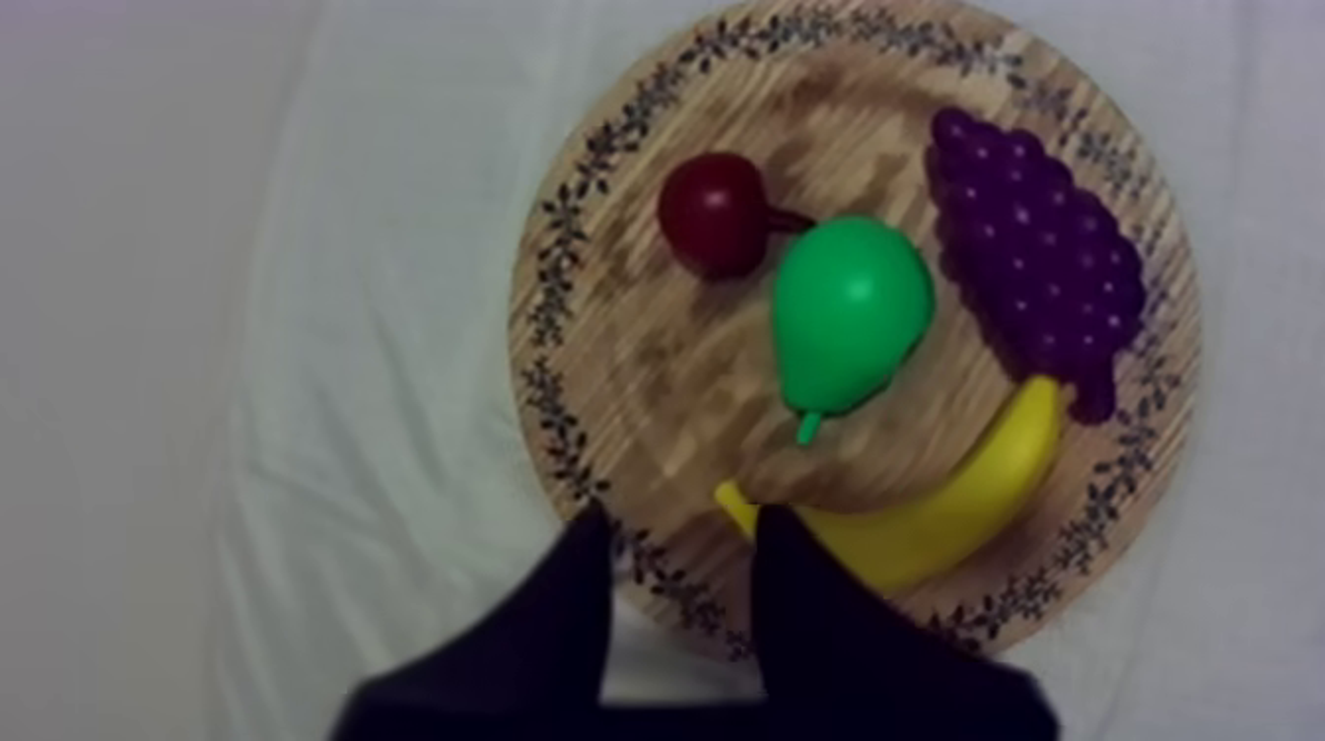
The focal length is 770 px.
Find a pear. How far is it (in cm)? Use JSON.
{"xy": [852, 286], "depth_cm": 27.6}
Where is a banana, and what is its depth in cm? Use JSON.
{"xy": [900, 544], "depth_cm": 29.3}
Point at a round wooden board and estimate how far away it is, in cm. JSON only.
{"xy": [803, 85], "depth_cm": 34.0}
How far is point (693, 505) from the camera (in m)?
0.359
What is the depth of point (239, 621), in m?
0.485
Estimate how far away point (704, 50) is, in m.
0.352
